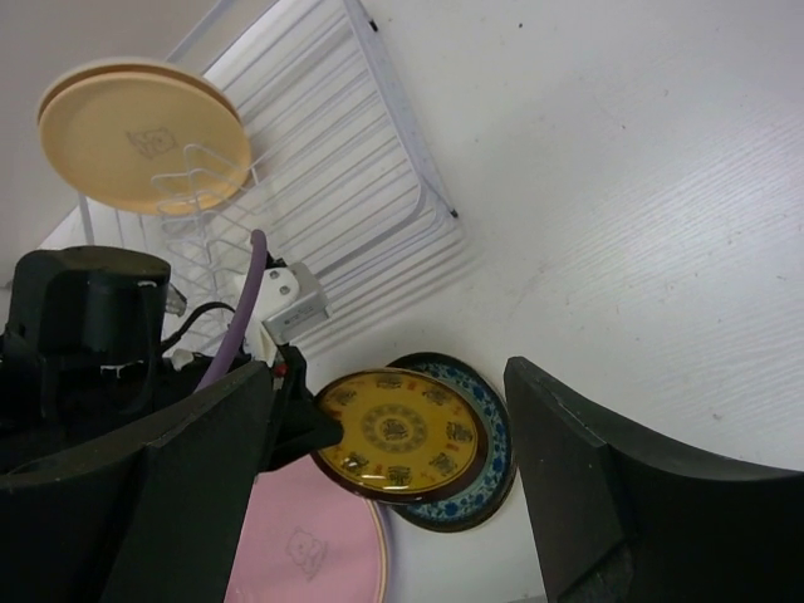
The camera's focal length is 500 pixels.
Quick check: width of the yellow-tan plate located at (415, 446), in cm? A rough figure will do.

around 12 cm

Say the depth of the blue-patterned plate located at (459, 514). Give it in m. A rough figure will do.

around 0.41 m

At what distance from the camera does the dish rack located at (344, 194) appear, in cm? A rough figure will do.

around 52 cm

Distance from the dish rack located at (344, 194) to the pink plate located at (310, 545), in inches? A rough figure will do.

around 14 in

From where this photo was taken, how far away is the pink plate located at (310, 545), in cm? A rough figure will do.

around 48 cm

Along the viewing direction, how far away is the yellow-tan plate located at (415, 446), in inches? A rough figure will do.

around 16 in

